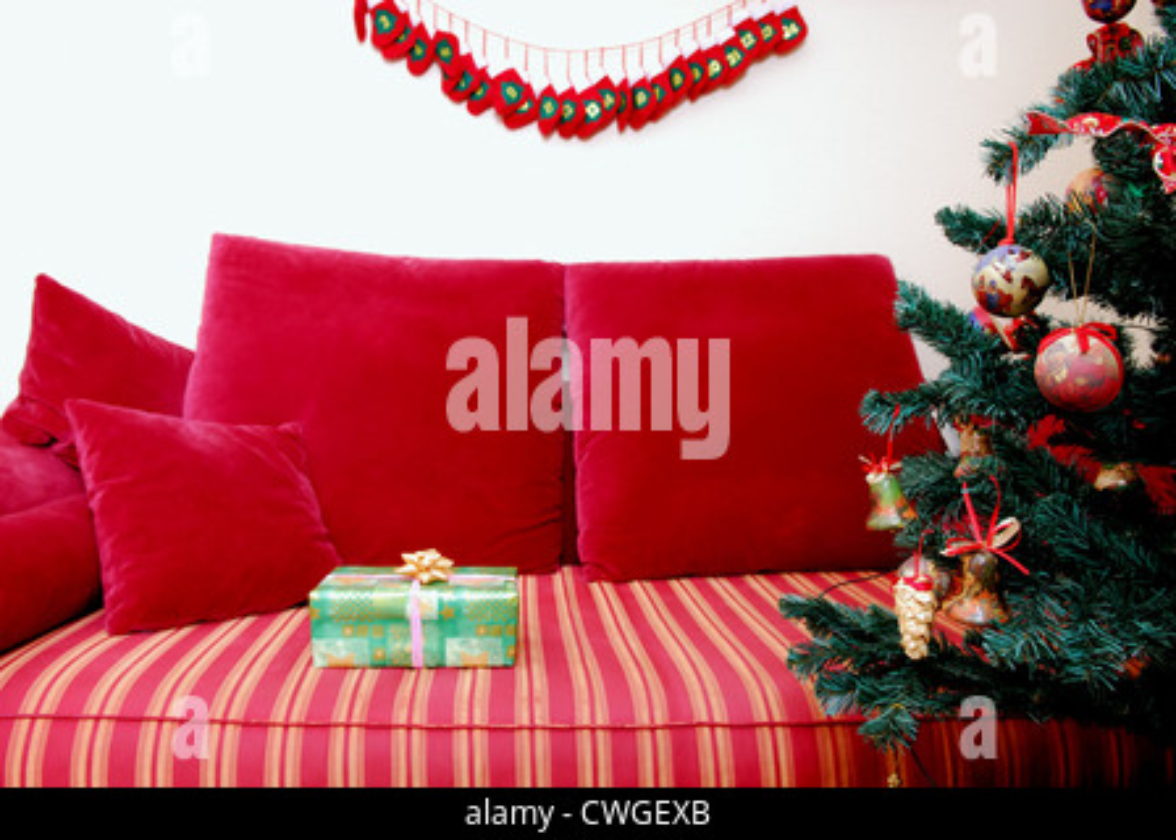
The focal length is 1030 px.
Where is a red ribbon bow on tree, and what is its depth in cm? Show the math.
Location: (988, 539)
Endpoints: (969, 523), (1027, 570)
Size in the image = sqrt((1027 - 969)^2 + (570 - 523)^2) = 75 px
Physical size ≈ 7.0 cm
Distance from the camera = focal length * physical size / size in the image = 1030 * 7.0 / 75 = 96.1 cm
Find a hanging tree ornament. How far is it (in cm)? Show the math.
Location: (1080, 358)
Endpoints: (1077, 410), (1095, 232)
Size in the image = sqrt((1095 - 1077)^2 + (410 - 232)^2) = 179 px
Physical size ≈ 15.3 cm
Distance from the camera = focal length * physical size / size in the image = 1030 * 15.3 / 179 = 88.0 cm
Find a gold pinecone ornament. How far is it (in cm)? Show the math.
Location: (920, 602)
Endpoints: (912, 657), (922, 557)
Size in the image = sqrt((922 - 912)^2 + (657 - 557)^2) = 100 px
Physical size ≈ 8.8 cm
Distance from the camera = focal length * physical size / size in the image = 1030 * 8.8 / 100 = 90.6 cm
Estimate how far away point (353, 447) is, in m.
1.344
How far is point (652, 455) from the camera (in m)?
1.365
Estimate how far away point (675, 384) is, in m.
1.397
